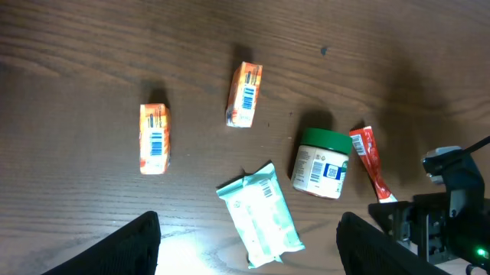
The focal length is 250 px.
How wide must the gripper open to fit around the green-lidded jar? Answer in meters. Digits only.
0.063

What distance separates the green-lidded jar from the camera? Answer in meters. Digits only.
0.310

Between the red packet at column 361, row 134 and the green-lidded jar at column 325, row 145, how far is it? Answer in meters. Digits only.
0.105

